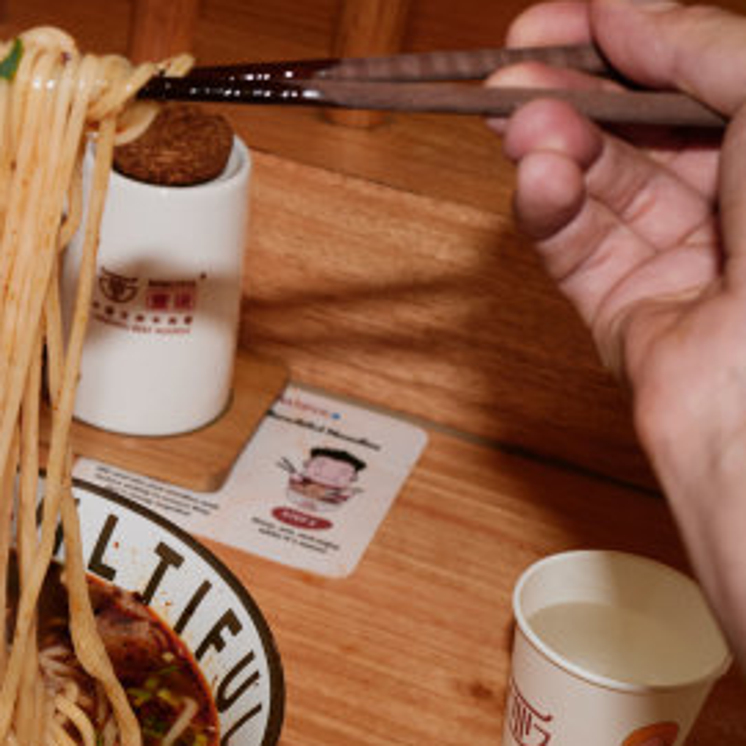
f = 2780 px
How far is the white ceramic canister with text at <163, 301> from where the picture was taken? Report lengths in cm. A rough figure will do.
85

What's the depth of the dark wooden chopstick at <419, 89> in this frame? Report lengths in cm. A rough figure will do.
67

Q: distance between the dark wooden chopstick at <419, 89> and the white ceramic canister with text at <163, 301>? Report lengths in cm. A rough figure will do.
20

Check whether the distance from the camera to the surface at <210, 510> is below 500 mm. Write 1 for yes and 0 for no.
0

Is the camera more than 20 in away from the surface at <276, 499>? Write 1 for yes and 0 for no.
1

